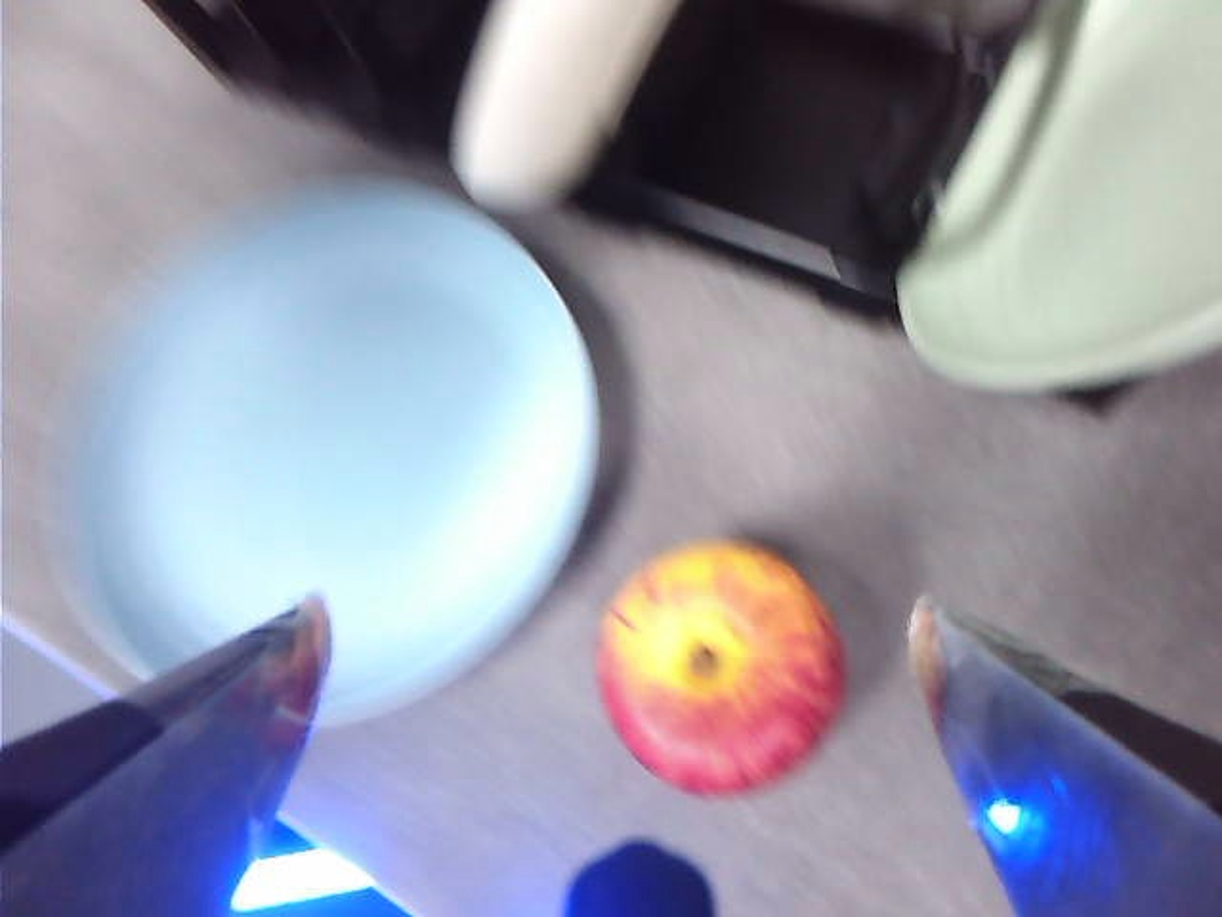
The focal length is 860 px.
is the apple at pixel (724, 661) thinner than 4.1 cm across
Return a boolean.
False
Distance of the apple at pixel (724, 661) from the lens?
About 22.9 cm.
